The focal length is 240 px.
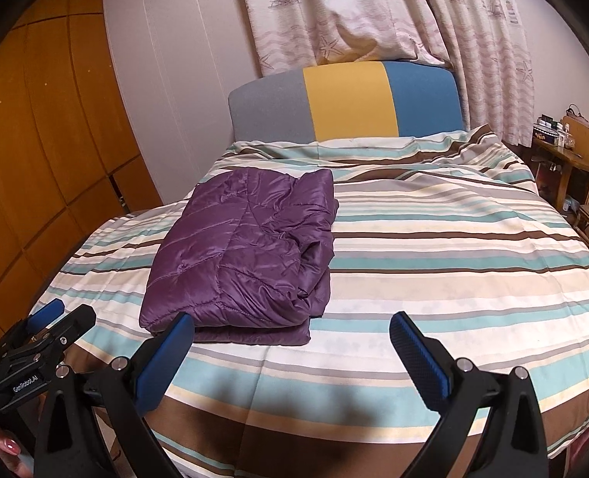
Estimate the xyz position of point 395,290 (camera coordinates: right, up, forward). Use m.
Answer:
(0.122, -0.061, 0.264)

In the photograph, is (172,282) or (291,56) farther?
(291,56)

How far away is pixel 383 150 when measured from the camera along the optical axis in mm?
946

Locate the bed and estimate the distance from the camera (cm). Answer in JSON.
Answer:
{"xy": [464, 260], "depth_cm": 27.4}

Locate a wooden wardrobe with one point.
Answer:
(39, 144)

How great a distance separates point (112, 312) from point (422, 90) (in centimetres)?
139.3

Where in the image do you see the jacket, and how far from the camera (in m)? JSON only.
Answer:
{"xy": [248, 253], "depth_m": 0.246}

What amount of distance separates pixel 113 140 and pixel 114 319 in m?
1.559

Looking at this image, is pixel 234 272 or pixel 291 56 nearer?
pixel 234 272

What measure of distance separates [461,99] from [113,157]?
2154mm

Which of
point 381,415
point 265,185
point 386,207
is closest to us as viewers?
point 381,415

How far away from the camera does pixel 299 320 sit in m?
0.224

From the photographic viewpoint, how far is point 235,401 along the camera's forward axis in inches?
7.22

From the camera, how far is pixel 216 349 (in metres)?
0.239

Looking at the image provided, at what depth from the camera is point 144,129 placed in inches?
54.24

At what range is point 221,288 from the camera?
220 millimetres

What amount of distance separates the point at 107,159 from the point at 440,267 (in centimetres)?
179.8

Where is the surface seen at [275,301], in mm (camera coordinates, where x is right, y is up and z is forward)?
(-17, -57, 212)

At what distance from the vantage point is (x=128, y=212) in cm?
137.2

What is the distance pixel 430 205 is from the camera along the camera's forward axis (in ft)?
1.339
